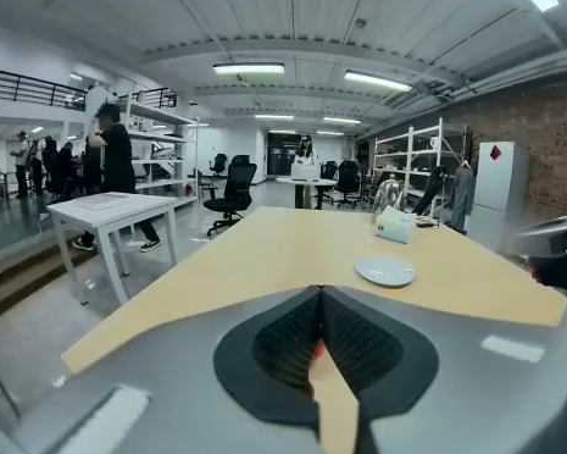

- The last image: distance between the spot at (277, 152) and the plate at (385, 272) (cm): 539
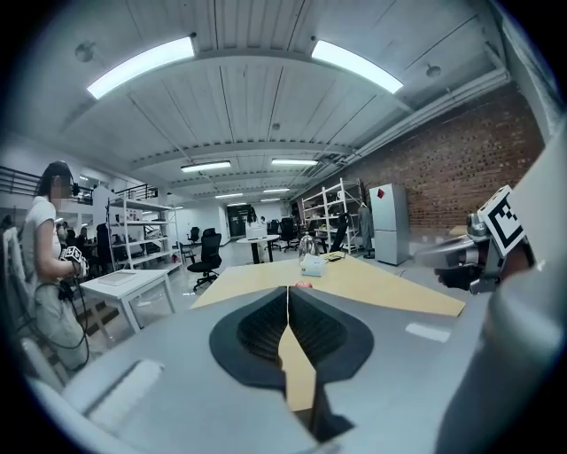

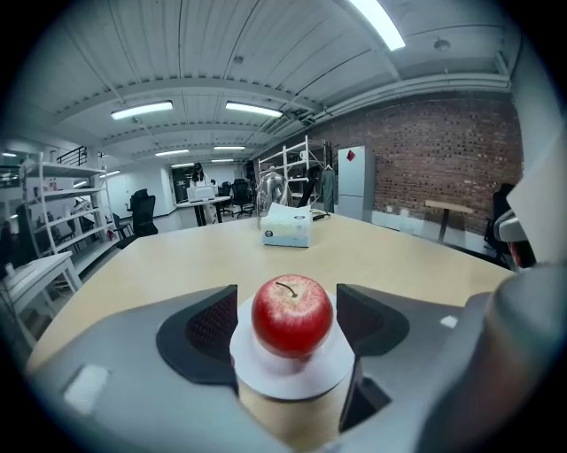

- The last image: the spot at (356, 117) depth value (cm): 221
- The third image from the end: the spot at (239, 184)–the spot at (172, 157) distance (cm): 193
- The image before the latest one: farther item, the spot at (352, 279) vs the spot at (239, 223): spot at (239, 223)
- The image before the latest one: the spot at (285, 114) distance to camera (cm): 194
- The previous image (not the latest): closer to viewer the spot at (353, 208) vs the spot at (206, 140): spot at (206, 140)
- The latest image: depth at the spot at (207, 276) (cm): 24
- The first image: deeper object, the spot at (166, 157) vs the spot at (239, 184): spot at (166, 157)
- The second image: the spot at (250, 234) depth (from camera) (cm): 282
